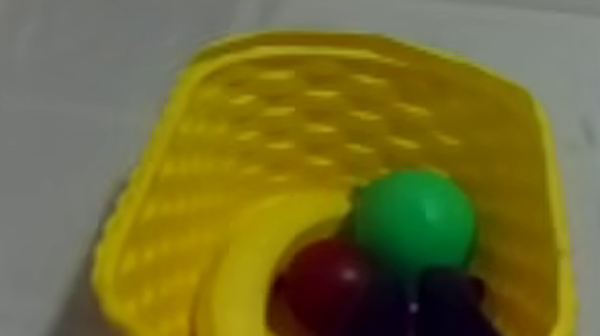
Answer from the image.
the depth at the spot at <140, 60>?
A. 63.1 cm B. 28.8 cm
A.
the depth at the round green fruit at <414, 220>?
A. 41.1 cm B. 27.5 cm
A.
the depth at the banana at <234, 300>?
A. 42.3 cm B. 22.7 cm
A.
the depth at the spot at <115, 87>?
A. 60.2 cm B. 35.3 cm C. 102.6 cm D. 174.9 cm
A.
the depth at the yellow basket at <343, 113>?
A. 84.3 cm B. 46.4 cm
B.
